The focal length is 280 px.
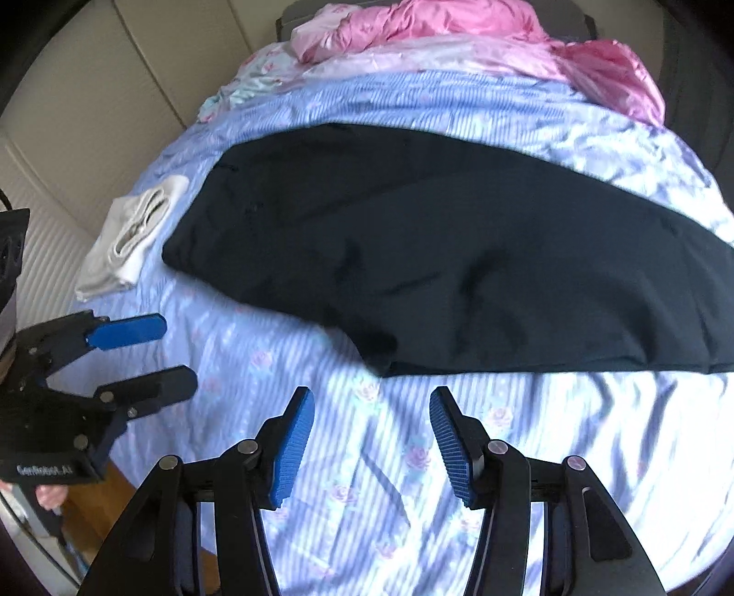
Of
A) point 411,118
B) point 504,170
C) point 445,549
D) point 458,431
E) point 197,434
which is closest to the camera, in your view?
point 458,431

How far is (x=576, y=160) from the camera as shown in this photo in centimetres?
26.4

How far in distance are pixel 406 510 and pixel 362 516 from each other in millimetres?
34

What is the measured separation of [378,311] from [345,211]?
0.416ft

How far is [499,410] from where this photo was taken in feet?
0.606

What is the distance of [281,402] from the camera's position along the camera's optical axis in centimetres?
22.3

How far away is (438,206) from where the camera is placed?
0.253 meters

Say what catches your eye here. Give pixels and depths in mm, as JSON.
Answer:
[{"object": "folded white garment", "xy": [133, 239], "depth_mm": 329}]

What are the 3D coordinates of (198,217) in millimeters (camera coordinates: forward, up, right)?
(326, 136, -241)

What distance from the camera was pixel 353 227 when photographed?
0.845 ft

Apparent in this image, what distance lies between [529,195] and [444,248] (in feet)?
0.415

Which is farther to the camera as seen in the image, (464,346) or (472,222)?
(472,222)

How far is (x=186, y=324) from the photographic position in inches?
11.18

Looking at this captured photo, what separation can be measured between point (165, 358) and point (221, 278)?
0.130m

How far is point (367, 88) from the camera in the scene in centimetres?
39.6

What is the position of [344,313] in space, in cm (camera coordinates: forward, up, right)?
(20.5, 0.1, -1.9)

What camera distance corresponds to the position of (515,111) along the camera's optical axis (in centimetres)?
32.1

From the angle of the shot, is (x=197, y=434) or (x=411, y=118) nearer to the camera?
(x=197, y=434)
